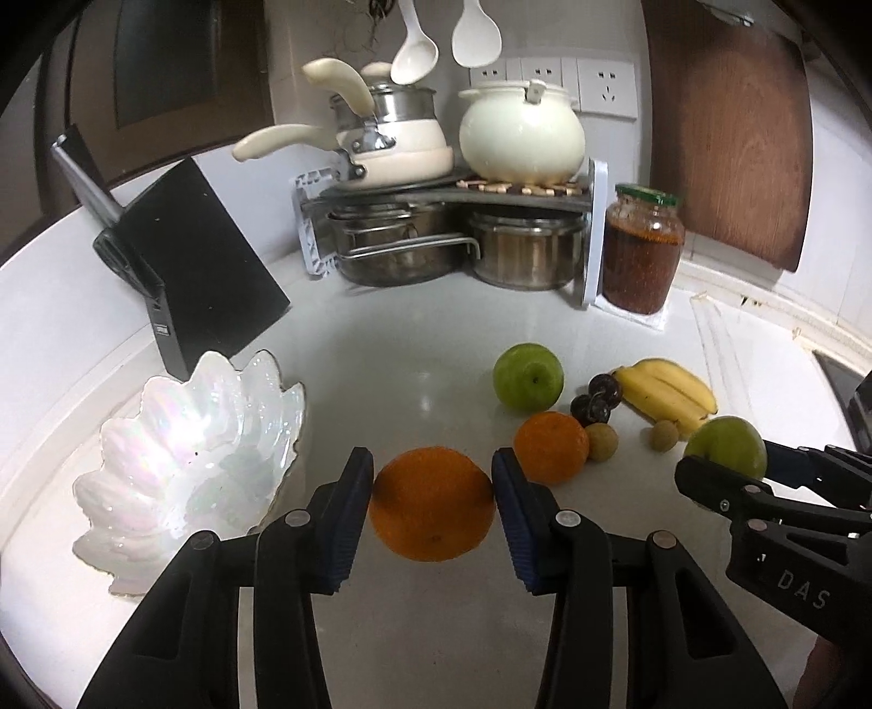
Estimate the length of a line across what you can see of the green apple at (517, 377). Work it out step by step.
True span: about 4.9 cm
Edges: (492, 377), (563, 377)
Span in the image = 563 - 492 = 71 px
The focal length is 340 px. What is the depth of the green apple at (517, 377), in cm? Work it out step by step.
Distance from the camera = focal length * true span / span in the image = 340 * 4.9 / 71 = 23.5 cm
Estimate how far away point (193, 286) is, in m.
0.267
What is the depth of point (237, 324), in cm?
33.4
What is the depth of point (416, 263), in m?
0.411
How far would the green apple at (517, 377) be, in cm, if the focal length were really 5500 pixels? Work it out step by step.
Distance from the camera = focal length * true span / span in the image = 5500 * 4.9 / 71 = 379.6 cm
